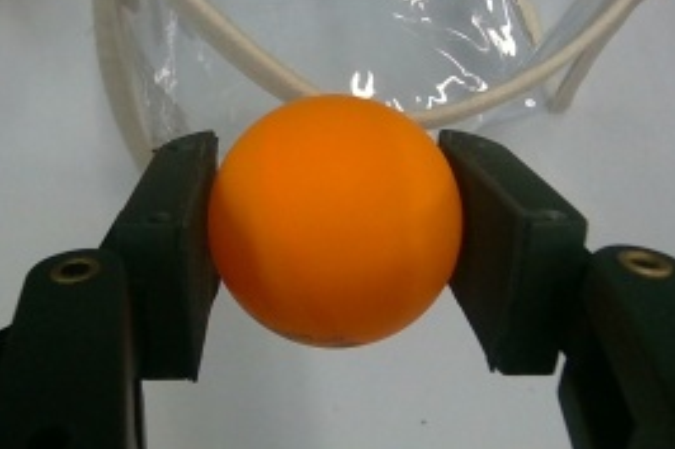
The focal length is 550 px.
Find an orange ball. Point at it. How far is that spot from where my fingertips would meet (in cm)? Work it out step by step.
Where the fingertips would meet: pixel (331, 219), depth ≈ 11.2 cm
Orange ball: pixel (336, 201), depth ≈ 8.4 cm
Ahead = object depth - fingertip depth = 8.4 - 11.2 = -2.8 cm
Right of the fingertips ≈ -0.2 cm
Down from the fingertips ≈ -0.4 cm
Distance = sqrt(ahead^2 + right^2 + down^2) = sqrt((-2.8)^2 + (-0.2)^2 + (-0.4)^2) = 2.8 cm
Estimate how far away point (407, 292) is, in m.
0.09
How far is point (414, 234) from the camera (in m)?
0.09
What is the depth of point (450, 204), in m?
0.09
